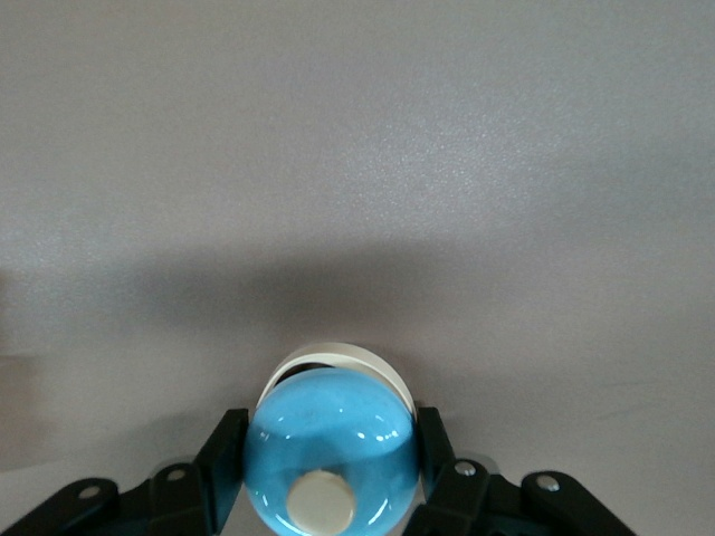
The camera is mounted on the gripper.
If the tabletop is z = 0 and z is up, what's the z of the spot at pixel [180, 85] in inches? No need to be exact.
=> 0 inches
